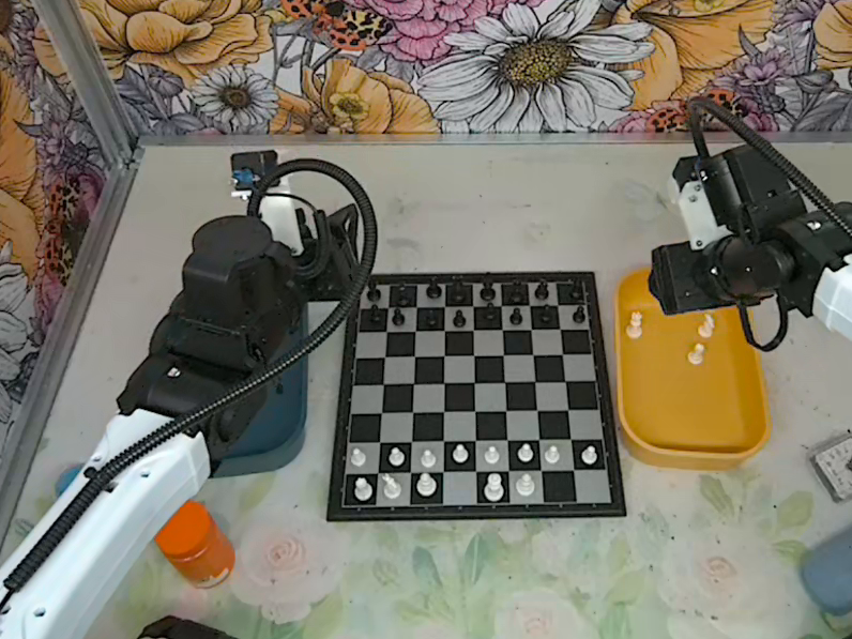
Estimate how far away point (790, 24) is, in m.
1.124
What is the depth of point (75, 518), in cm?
47.8
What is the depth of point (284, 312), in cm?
65.3
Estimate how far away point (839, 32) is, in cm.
113.6
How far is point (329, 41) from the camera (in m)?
1.140
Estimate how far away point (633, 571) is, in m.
0.843
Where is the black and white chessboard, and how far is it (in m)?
(497, 402), 0.936 m
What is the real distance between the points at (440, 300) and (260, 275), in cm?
46.0
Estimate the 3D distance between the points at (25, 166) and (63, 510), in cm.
68.8
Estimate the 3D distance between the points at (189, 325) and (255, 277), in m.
0.061
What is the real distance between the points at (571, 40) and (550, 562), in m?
0.677
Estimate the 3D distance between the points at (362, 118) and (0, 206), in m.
0.505
